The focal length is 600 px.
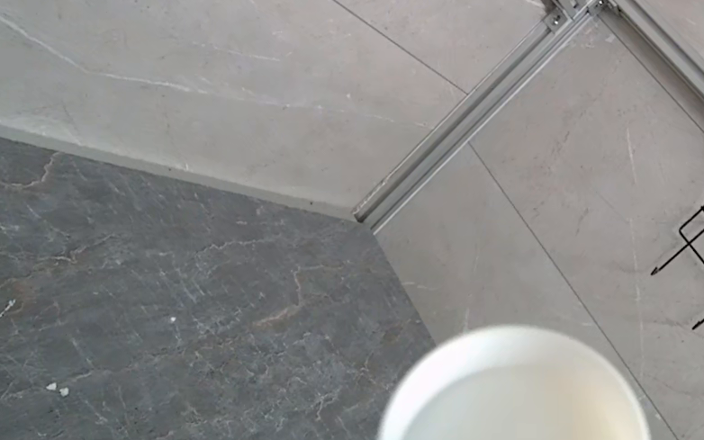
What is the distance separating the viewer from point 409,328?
0.781 metres

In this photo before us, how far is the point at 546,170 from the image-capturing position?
0.797 metres

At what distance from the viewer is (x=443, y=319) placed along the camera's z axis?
870 millimetres

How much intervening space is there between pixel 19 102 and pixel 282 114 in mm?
235

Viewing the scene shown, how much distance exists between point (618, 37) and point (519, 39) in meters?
0.136

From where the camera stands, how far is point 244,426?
511mm

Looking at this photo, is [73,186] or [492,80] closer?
[73,186]

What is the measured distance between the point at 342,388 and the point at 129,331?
0.204m

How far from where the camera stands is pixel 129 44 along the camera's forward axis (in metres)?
0.572

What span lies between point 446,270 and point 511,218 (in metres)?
0.123

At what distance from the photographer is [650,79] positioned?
0.718 meters

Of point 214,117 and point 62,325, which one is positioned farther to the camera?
point 214,117

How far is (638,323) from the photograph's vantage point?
0.693 meters

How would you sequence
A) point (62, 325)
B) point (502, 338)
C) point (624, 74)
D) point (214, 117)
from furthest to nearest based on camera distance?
point (624, 74) → point (214, 117) → point (62, 325) → point (502, 338)

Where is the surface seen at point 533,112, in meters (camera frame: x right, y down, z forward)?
(0.259, -0.143, 0.819)

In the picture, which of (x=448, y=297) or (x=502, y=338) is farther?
(x=448, y=297)

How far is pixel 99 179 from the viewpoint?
0.590m

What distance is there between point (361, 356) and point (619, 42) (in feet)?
1.659

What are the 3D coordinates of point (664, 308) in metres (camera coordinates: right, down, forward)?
(0.382, 0.103, 0.675)

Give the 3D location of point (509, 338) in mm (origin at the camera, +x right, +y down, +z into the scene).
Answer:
(16, 11, 59)

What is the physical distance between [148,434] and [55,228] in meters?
0.165

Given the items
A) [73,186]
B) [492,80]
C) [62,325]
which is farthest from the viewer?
[492,80]

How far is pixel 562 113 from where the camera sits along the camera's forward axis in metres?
0.792
